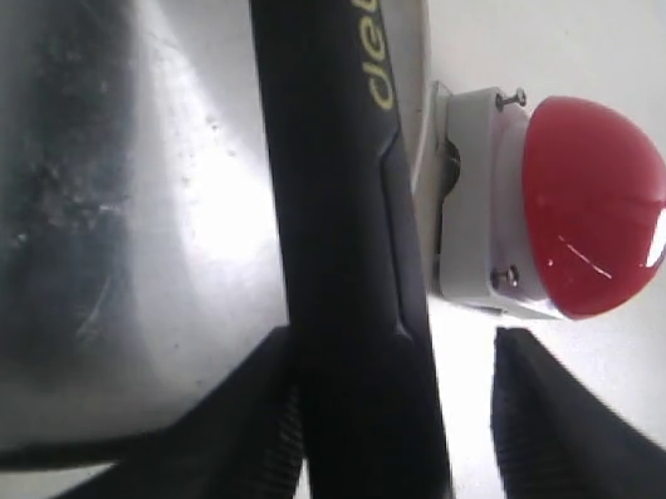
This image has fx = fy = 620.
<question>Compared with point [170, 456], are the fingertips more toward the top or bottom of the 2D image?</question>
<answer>top</answer>
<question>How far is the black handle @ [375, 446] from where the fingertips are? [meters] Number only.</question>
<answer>0.029</answer>
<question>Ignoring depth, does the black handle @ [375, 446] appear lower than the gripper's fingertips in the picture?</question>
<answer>yes</answer>
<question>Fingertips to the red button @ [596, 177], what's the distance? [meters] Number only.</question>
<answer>0.130</answer>
